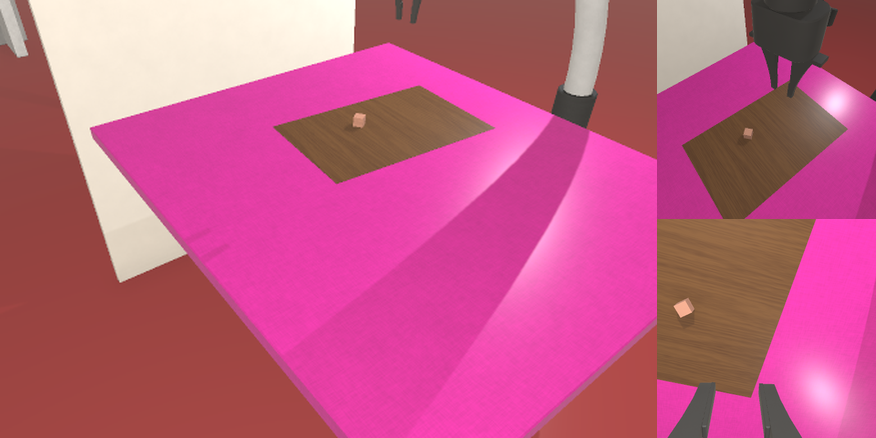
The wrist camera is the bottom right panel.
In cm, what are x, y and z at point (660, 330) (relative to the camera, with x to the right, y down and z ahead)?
(-19.4, 0.4, 33.1)

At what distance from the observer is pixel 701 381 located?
382 mm

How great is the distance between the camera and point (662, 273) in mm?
298

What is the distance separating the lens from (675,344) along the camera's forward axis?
0.34m

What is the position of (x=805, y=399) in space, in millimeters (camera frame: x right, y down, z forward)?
(84, 157, 436)

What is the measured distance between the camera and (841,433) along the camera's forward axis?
1.612 ft

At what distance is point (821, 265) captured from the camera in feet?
1.10

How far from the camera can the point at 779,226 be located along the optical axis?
30.3 cm

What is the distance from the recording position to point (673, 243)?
11.27 inches

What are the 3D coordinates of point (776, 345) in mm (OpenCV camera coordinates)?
(18, 33, 377)

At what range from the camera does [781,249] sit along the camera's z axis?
0.32m

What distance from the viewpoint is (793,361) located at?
39.6 centimetres
